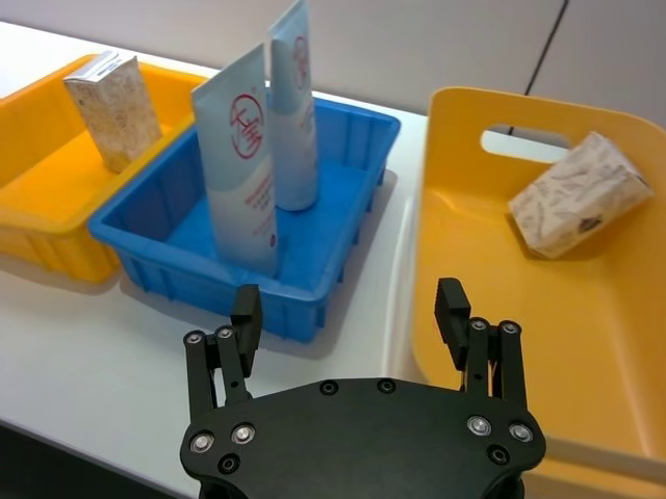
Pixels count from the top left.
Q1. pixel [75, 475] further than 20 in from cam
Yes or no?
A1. yes

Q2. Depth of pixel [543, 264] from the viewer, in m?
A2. 0.377

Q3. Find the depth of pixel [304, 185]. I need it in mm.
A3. 380

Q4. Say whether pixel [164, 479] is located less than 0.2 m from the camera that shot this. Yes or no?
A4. no

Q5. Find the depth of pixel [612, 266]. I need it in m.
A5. 0.361

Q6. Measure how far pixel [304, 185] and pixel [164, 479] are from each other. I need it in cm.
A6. 25.1

